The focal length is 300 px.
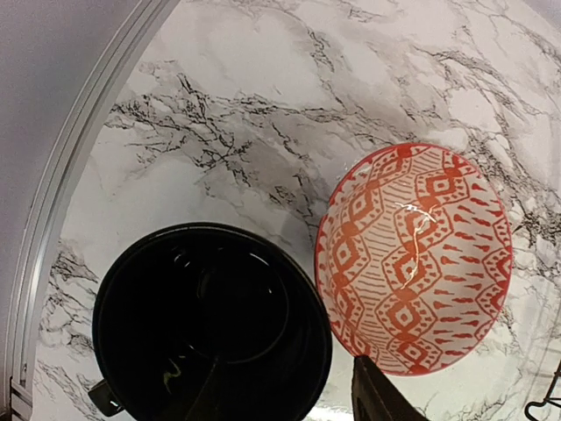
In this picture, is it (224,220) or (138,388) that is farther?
(224,220)

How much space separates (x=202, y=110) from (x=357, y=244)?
133 mm

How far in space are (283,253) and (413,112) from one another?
0.543ft

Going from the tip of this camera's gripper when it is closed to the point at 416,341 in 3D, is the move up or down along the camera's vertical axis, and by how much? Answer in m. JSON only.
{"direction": "down", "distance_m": 0.019}

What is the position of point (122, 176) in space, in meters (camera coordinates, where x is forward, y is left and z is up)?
(0.179, 0.111, 0.027)

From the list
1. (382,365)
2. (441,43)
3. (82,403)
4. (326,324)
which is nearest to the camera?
(326,324)

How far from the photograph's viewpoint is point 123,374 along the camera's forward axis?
94 millimetres

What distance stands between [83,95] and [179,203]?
0.450ft

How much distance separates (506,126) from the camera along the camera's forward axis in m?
0.205

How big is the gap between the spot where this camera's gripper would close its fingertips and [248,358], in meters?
0.085

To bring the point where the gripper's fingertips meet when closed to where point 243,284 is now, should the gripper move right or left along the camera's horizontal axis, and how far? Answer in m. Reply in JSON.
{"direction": "left", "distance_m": 0.027}

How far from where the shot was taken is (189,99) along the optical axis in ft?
0.613

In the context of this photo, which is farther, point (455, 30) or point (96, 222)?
point (455, 30)

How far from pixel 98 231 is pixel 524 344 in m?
0.356

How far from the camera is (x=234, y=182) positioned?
0.183m

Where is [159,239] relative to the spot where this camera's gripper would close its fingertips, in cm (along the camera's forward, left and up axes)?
(0.1, 4.4, 4.5)

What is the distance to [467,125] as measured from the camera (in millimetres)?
201

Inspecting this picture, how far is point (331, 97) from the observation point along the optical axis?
194mm

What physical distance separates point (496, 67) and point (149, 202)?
32.5cm

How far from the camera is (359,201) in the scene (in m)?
0.163

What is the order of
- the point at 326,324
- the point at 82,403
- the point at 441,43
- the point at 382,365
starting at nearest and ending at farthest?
the point at 326,324 → the point at 382,365 → the point at 82,403 → the point at 441,43

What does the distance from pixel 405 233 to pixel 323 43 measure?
15.2 cm

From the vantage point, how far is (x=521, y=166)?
0.202 metres

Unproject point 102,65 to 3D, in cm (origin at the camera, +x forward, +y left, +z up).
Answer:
(20.0, 15.9, 13.1)

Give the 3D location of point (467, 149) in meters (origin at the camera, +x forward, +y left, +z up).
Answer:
(0.198, -0.142, 0.052)

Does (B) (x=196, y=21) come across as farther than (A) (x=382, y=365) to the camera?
Yes

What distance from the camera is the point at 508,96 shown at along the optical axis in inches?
8.23
